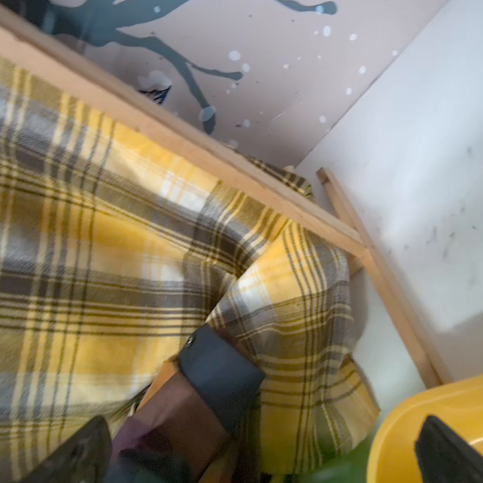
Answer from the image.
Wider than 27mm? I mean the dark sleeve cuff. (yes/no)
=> Yes.
